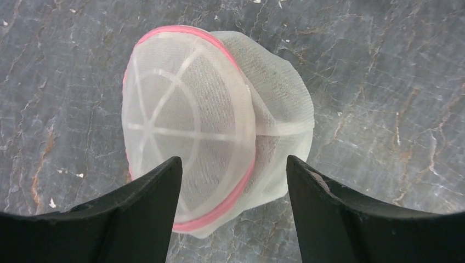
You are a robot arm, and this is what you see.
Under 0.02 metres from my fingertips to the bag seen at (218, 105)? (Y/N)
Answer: N
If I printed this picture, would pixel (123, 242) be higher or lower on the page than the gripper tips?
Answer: lower
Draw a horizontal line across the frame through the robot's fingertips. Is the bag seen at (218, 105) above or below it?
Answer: above
